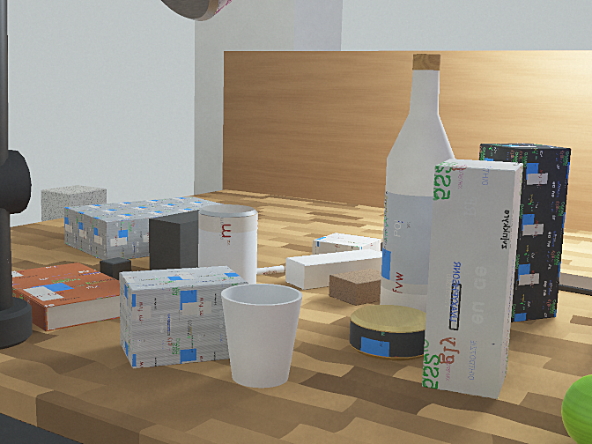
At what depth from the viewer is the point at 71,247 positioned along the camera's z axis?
4.117 feet

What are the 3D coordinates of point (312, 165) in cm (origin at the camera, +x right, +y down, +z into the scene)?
(3.7, -13.0, 182.1)

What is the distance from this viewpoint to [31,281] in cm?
93.5

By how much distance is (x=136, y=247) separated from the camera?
1.187 meters

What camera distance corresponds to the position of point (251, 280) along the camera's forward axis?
3.243ft

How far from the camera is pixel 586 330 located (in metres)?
0.904

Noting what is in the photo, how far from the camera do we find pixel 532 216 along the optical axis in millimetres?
911

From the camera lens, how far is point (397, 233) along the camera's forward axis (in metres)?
0.879

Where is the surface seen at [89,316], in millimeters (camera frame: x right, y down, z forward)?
(-229, 105, 872)

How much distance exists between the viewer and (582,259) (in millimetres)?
1276

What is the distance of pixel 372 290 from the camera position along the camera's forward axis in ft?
3.236

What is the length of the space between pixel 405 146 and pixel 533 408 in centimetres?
31.4

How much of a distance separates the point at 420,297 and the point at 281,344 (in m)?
0.238

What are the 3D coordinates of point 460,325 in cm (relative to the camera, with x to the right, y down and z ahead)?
(14.4, 9.1, 70.0)
